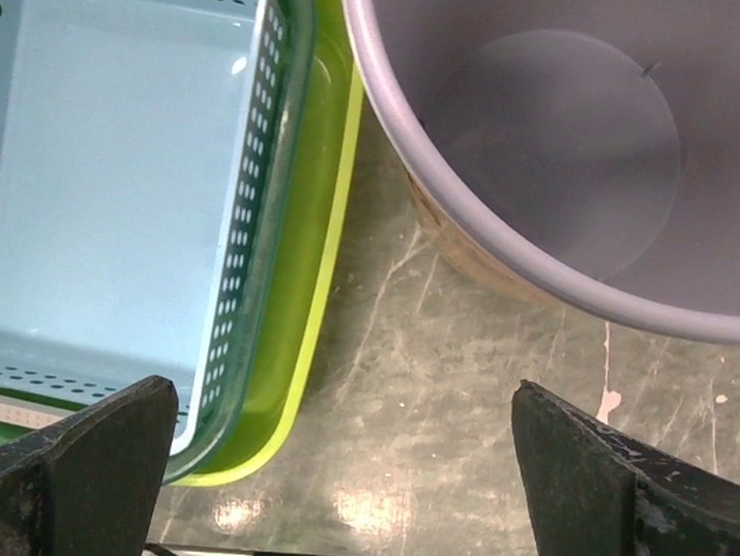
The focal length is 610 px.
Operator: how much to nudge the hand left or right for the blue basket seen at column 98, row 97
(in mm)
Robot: Left 185 millimetres.
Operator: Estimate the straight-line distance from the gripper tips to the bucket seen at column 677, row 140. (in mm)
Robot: 405 millimetres.
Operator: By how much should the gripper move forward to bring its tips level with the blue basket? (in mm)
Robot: 303 millimetres.
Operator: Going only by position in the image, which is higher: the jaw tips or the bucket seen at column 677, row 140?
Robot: The bucket seen at column 677, row 140.
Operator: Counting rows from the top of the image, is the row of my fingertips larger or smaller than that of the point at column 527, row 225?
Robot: Larger.
